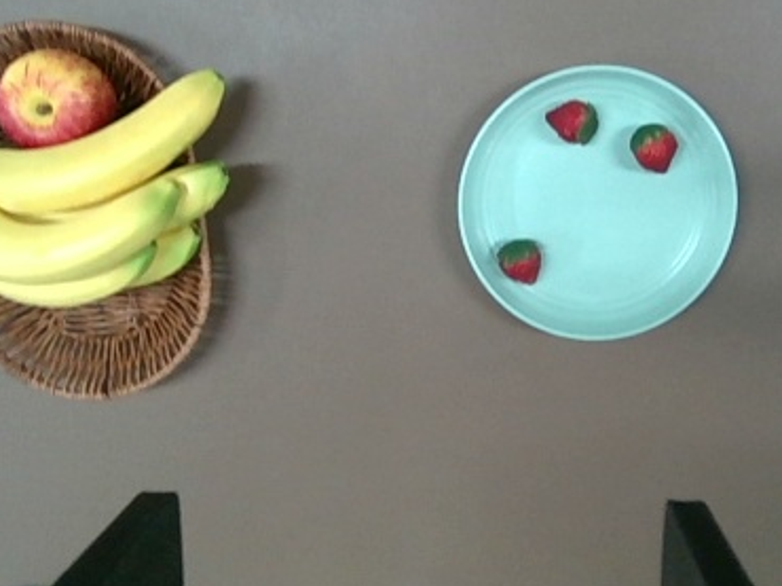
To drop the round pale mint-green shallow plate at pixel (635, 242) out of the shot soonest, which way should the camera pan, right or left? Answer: Left
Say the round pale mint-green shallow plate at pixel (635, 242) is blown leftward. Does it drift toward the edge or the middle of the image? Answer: The middle
